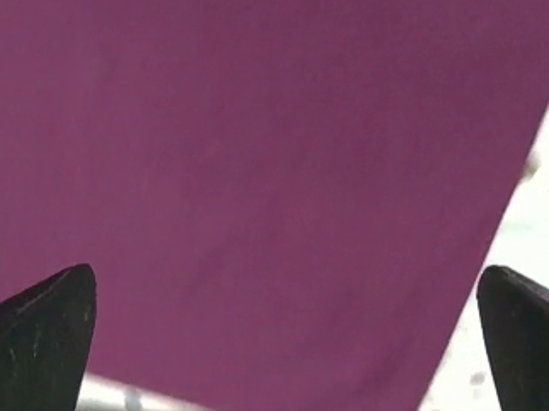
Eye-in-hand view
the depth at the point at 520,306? 12 centimeters
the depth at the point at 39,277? 38 centimeters
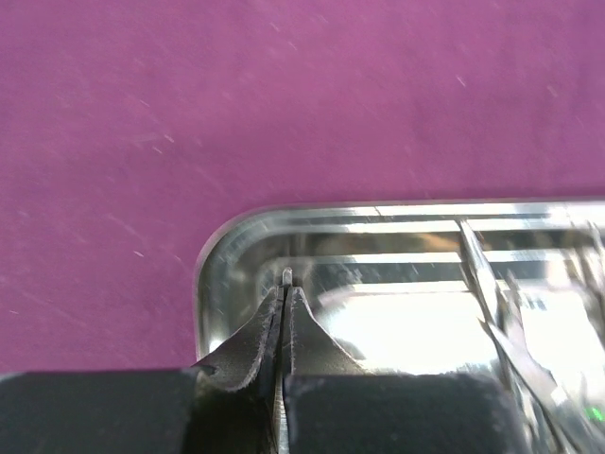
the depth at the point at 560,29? 14 centimeters
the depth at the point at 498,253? 15 centimeters
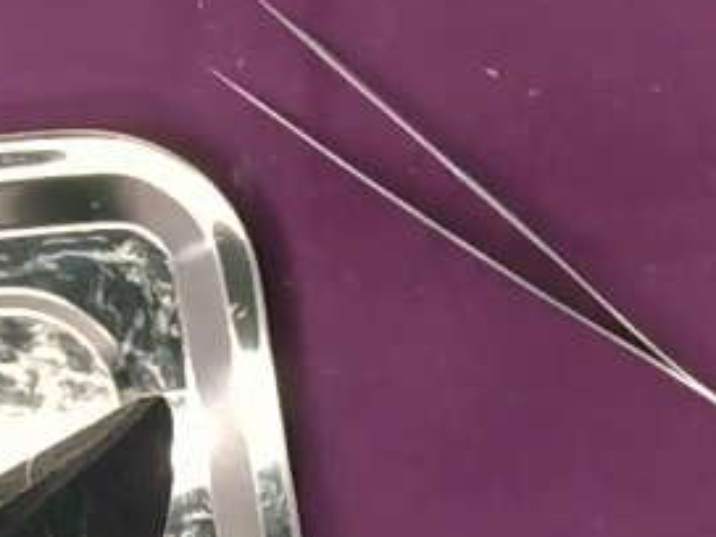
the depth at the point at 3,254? 23 centimeters
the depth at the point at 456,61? 21 centimeters
